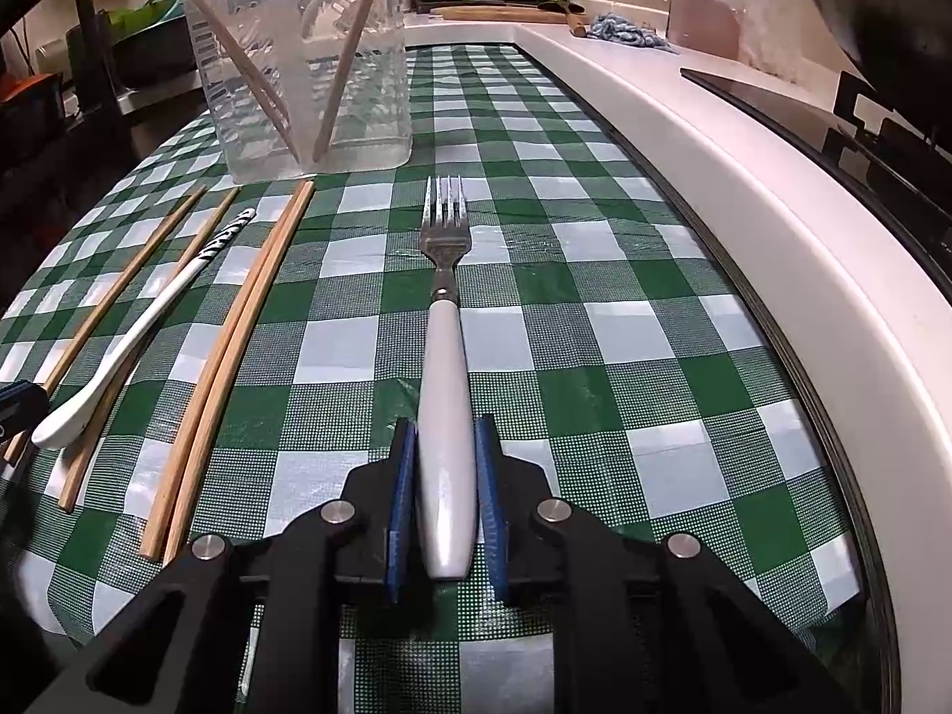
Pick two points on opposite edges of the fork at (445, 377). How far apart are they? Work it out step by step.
Real size ≈ 1.5 cm
Edge pixels: (422, 378), (467, 377)
Size in pixels = √((467 - 422)² + (378 - 377)²) = 45 px
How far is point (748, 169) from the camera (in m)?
0.148
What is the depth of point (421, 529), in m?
0.106
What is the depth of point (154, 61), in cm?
53.1
